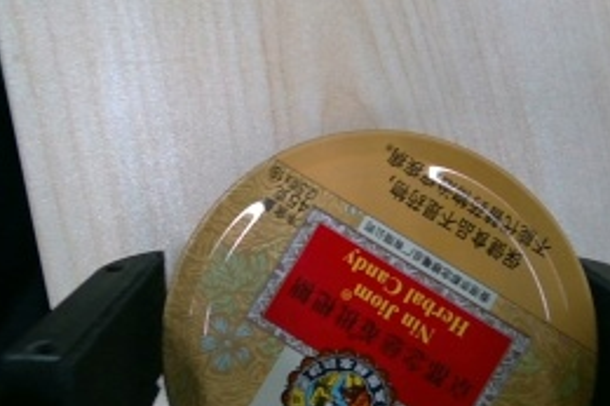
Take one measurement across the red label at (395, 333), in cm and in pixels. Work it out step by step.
Actual size ≈ 3.6 cm
Endpoints: (291, 269), (482, 387)
Size in the image = sqrt((482 - 291)^2 + (387 - 269)^2) = 225 px
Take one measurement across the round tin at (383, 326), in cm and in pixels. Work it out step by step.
Actual size ≈ 6.7 cm
Endpoints: (167, 326), (594, 326)
Size in the image = 594 - 167 = 427 px
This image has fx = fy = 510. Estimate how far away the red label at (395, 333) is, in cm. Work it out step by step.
Depth = focal length * actual size / size in the image = 510 * 3.6 / 225 = 8.2 cm
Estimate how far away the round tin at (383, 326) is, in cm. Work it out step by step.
Depth = focal length * actual size / size in the image = 510 * 6.7 / 427 = 8.0 cm
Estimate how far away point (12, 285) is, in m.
0.184
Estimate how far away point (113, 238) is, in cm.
10.6
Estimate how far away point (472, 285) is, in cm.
8.1
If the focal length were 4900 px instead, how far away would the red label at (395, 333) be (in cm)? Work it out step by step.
Depth = focal length * actual size / size in the image = 4900 * 3.6 / 225 = 78.4 cm
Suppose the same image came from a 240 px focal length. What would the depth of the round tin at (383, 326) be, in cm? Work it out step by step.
Depth = focal length * actual size / size in the image = 240 * 6.7 / 427 = 3.8 cm
